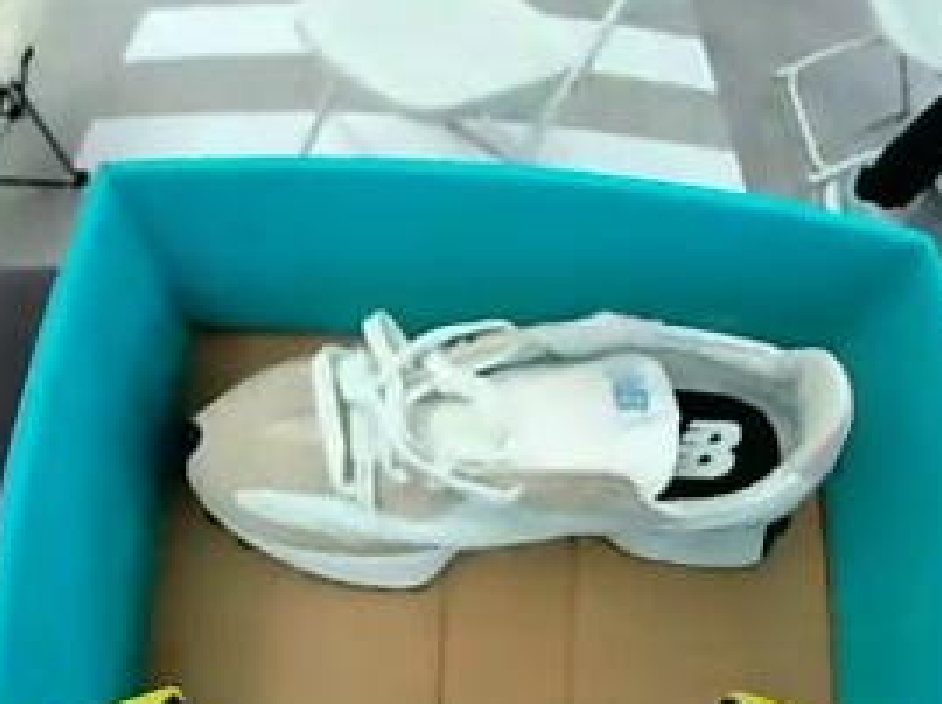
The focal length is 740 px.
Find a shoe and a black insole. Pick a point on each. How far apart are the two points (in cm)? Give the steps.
Shoe: pixel (393, 453), depth ≈ 27.8 cm
Black insole: pixel (730, 443), depth ≈ 33.3 cm
Gap across the image ≈ 15.3 cm
Depth gap = 33.3 - 27.8 = 5.5 cm
Distance = sqrt(gap across the image^2 + depth gap^2) = sqrt(15.3^2 + 5.5^2) = 16.3 cm
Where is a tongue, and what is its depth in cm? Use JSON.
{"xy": [604, 415], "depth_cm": 28.3}
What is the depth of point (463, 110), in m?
0.936
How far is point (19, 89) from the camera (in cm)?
123.0
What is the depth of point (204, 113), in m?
1.475
